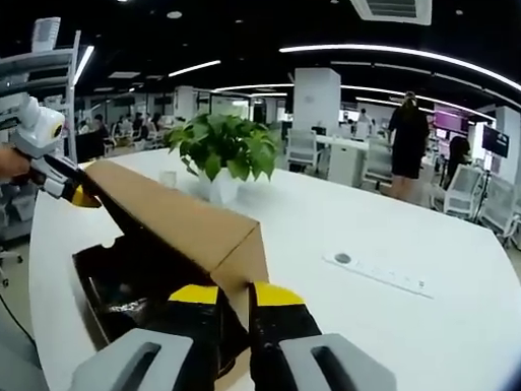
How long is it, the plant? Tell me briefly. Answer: Maybe 376 mm.
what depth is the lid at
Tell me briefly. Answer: Around 130 mm.
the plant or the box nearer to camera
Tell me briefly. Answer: Closer: the box
